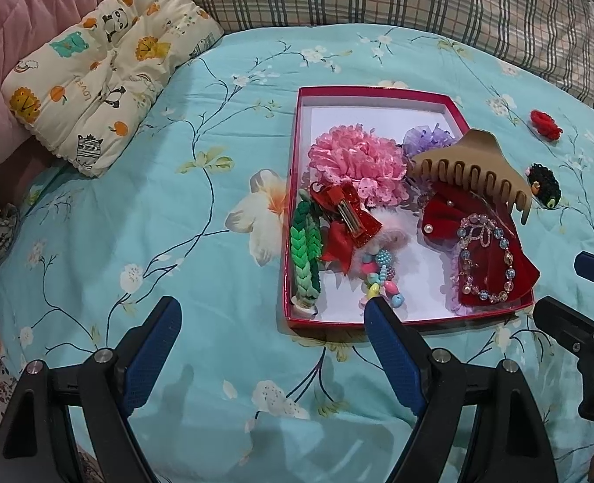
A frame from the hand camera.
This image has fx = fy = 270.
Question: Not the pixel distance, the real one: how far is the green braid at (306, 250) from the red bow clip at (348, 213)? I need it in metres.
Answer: 0.041

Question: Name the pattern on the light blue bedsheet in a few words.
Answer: Flowers and thin branches

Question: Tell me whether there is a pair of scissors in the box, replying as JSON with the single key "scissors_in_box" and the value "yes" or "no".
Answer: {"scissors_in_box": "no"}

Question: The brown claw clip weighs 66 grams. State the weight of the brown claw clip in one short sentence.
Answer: The brown claw clip weighs 66 grams.

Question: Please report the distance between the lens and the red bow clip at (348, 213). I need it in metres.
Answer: 0.196

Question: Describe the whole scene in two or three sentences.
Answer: A shallow open box holding hair accessories and beaded jewellery lies on a light blue bedsheet, with a couple of small items on the sheet beside it. A printed cushion rests at the upper left. Black gripper fingers with dark blue pads reach in from the edges of the view.

